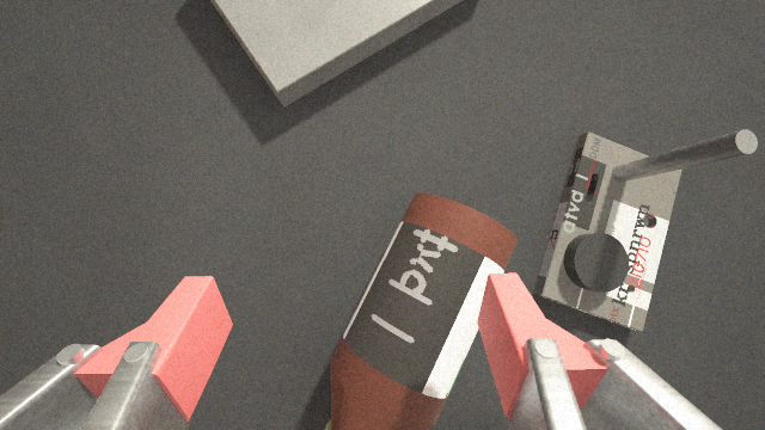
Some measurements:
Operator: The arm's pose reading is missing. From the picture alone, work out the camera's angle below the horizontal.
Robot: roughly 82°
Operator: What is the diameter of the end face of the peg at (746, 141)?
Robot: roughly 0.010 metres
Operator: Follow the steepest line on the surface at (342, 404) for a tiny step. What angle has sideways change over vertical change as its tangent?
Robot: roughly 35°
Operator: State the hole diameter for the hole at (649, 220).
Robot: roughly 0.009 metres
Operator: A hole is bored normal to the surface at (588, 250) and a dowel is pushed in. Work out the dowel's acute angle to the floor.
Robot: roughly 90°
